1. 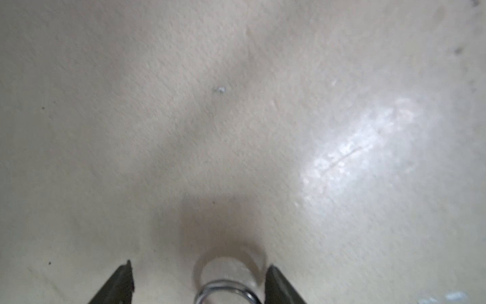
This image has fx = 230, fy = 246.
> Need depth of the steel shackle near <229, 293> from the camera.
108mm
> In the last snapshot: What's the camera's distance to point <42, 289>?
108mm
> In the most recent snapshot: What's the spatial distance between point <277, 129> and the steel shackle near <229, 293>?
75mm
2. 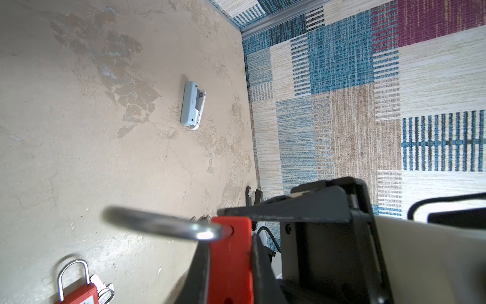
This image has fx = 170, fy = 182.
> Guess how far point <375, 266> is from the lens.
102mm
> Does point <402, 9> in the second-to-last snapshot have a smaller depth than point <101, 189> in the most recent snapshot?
yes
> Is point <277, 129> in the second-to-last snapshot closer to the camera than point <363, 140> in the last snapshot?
yes
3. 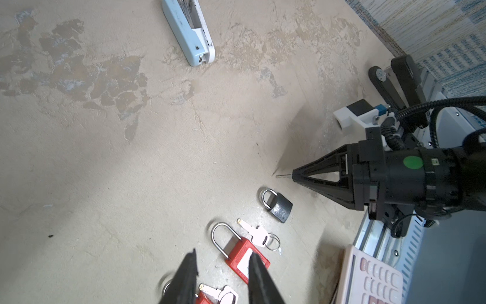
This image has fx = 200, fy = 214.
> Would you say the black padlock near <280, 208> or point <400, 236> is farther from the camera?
point <400, 236>
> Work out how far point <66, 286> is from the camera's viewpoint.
191mm
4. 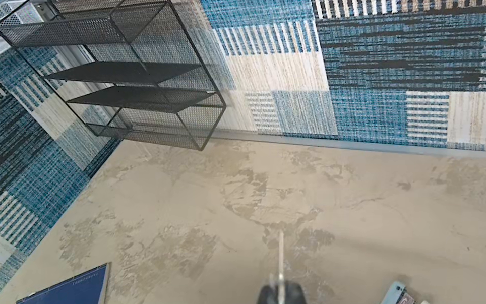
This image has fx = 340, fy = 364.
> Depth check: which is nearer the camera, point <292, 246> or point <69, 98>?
point <292, 246>
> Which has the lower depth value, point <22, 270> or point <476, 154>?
point <476, 154>
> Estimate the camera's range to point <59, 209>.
931mm
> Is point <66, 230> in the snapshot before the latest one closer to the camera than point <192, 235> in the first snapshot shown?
no
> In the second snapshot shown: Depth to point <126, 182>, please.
293mm
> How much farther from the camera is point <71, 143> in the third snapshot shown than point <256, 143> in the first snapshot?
128mm
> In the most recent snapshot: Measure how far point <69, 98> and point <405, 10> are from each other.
817mm
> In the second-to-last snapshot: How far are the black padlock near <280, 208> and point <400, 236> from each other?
241mm
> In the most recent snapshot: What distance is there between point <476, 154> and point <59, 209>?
947mm
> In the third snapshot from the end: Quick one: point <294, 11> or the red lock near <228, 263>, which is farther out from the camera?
point <294, 11>
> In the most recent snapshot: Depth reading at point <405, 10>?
469mm
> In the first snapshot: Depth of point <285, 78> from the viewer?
83mm
